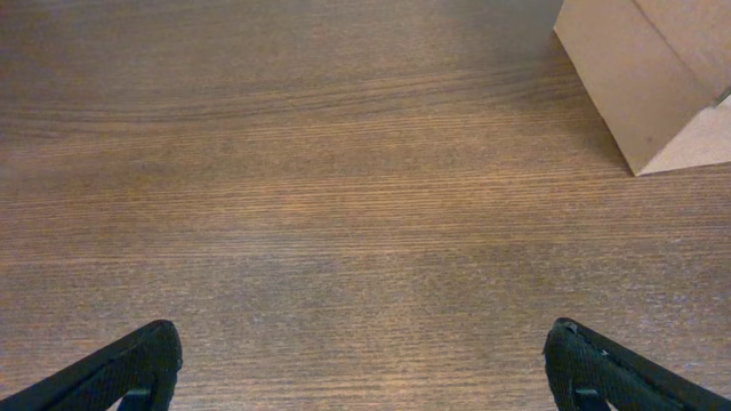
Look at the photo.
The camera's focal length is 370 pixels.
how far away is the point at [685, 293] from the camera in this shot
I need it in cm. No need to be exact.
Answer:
Looks like 18 cm.
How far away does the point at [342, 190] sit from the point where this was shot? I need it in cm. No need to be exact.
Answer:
The point at [342, 190] sits about 23 cm away.
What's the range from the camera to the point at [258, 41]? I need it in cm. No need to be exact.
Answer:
The depth is 30 cm.
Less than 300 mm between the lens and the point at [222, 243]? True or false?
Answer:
True
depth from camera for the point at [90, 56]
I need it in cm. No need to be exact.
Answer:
Roughly 31 cm.
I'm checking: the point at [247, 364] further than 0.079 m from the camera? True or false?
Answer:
True
